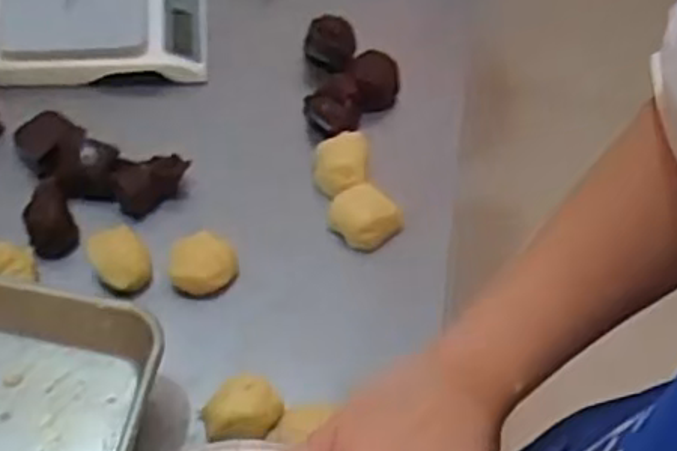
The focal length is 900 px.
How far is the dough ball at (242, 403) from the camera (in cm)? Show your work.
Endpoints: (201, 409), (285, 409)
Real span ~ 5.8 cm
Span in pixels = 285 - 201 = 84 px
Distance from the camera = focal length * real span / span in pixels = 900 * 5.8 / 84 = 62.1 cm
